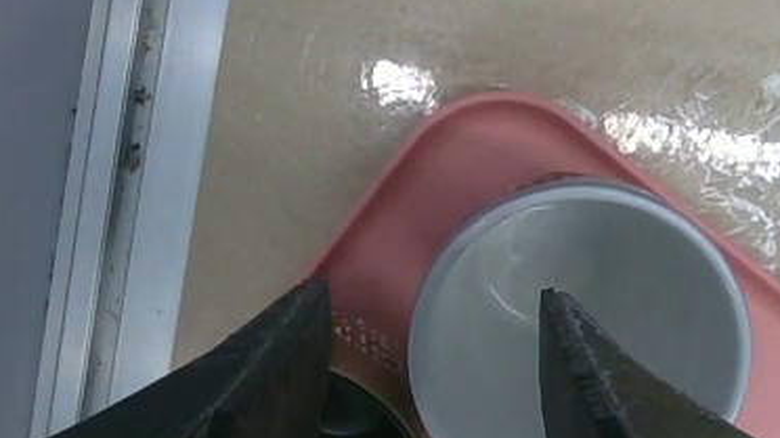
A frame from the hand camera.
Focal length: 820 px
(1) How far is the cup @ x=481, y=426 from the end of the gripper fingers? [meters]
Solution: approx. 0.038m
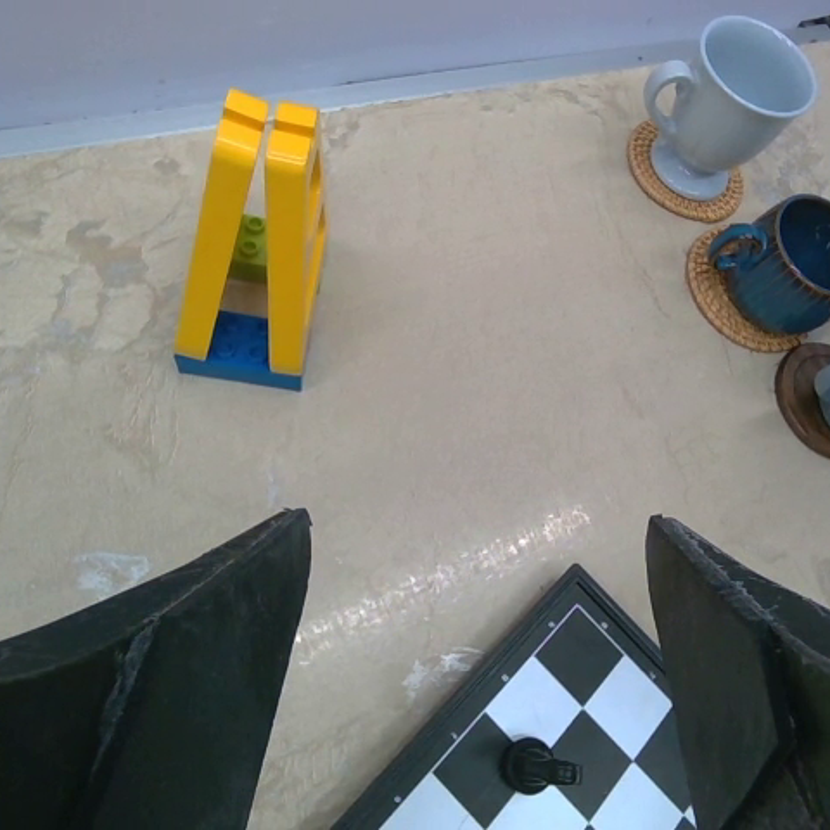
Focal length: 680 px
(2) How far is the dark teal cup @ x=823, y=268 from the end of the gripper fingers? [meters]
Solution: approx. 0.416m
